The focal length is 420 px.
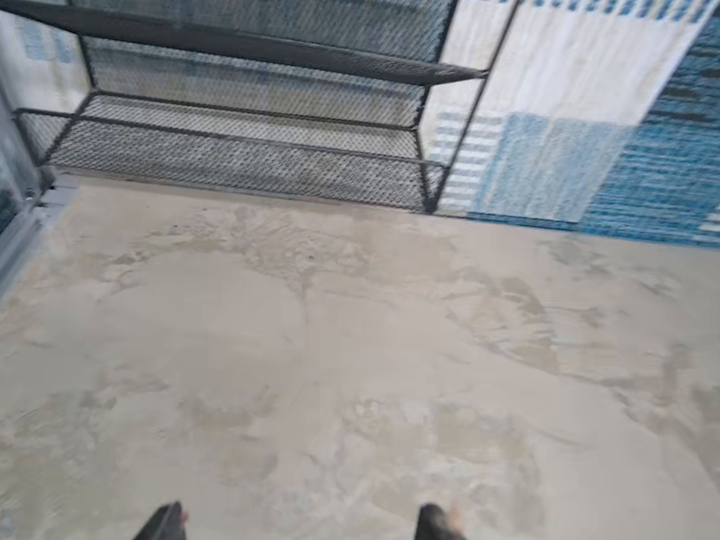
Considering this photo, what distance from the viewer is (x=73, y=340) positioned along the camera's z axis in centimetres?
29.5

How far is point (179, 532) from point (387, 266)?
345 mm

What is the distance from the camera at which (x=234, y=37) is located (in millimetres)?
289

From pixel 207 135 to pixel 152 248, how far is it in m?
0.116

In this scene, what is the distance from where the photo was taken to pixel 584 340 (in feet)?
1.308

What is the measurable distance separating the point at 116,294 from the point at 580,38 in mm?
460

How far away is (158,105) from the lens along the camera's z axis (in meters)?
0.391

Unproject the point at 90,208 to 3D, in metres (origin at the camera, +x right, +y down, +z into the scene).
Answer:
(-0.279, -0.059, 0.398)

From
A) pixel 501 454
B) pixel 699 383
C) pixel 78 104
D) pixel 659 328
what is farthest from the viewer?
pixel 659 328

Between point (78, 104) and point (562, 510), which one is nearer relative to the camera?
point (562, 510)

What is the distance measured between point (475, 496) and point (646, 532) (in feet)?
0.362

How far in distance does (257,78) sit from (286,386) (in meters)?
0.269

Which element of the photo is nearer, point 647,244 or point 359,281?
point 359,281

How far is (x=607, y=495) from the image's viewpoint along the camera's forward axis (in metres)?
0.303

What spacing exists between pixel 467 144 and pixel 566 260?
154 mm

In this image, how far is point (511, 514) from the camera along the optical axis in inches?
11.01

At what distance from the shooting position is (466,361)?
0.357 m

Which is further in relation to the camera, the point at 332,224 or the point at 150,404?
the point at 332,224

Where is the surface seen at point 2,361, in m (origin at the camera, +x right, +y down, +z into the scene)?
(-0.266, 0.063, 0.271)

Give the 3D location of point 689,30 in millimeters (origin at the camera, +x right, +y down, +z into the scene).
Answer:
(279, -192, 417)

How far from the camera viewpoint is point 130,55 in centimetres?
36.4

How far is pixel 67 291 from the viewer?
12.77 inches

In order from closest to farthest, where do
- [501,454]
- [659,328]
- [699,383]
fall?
[501,454], [699,383], [659,328]
